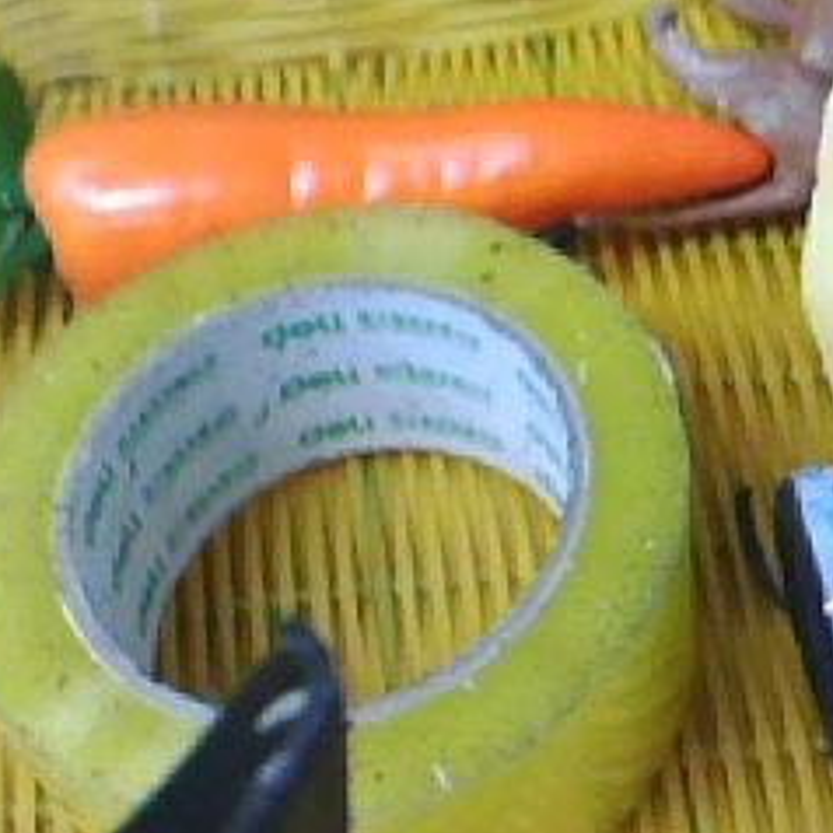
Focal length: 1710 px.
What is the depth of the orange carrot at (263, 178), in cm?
32.6
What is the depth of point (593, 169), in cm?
32.9
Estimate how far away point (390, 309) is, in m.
0.29
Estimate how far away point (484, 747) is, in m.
0.23
